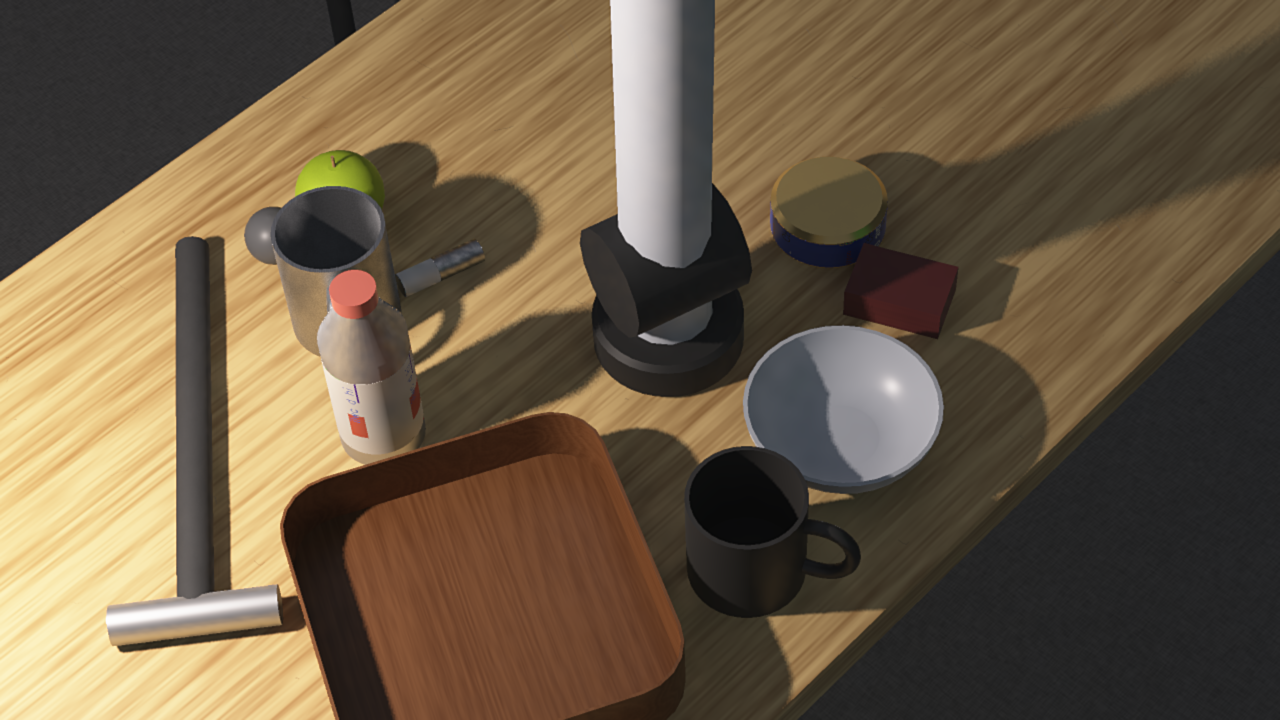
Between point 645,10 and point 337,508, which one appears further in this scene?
point 337,508

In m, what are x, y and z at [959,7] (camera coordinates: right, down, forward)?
(0.255, -0.281, 1.834)

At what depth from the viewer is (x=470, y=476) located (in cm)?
157.0

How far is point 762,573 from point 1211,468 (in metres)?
1.256

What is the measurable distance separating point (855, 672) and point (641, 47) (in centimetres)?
121.8

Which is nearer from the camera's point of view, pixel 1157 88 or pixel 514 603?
pixel 514 603

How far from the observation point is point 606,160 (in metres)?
1.747

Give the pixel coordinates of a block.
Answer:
(900,290)

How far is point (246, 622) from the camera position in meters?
1.490

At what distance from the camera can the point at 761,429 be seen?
1.565 m

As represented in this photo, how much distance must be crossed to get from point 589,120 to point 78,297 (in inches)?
16.02

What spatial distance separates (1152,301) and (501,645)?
0.533 metres

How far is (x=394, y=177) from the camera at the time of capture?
5.723 feet

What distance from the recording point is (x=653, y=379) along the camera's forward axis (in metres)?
1.590

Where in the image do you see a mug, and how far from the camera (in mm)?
(754, 514), 1537 mm

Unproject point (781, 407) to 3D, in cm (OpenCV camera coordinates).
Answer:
(9.8, 3.3, 158.7)

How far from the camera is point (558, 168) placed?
68.66 inches

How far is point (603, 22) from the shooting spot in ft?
6.030

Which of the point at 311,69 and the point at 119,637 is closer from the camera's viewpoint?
the point at 119,637
